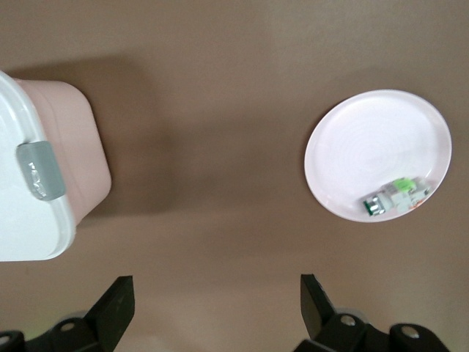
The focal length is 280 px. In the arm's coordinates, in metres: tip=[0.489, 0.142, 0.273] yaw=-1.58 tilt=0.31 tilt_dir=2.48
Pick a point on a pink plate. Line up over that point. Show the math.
Pink plate: at (366, 147)
Going straight down, the gripper lands at: (262, 152)
Gap right in the image ~ 0.145 m
Gap up in the image ~ 0.013 m
Image right, in the arm's axes = (cos(yaw), sin(yaw)) = (cos(-1.58), sin(-1.58)) = (-0.009, -1.000)
Image up, in the arm's axes = (-sin(yaw), cos(yaw)) = (1.000, -0.009)
Move = gap right * image right + gap up * image up = 0.145 * (-0.009, -1.000) + 0.013 * (1.000, -0.009) = (0.012, -0.145) m
Goal = tip + move = (0.489, 0.142) + (0.012, -0.145) = (0.501, -0.003) m
Distance to move = sqrt(0.012**2 + (-0.145)**2) = 0.145 m
Lined up already (within 0.02 m)? 0.145 >= 0.02, so no
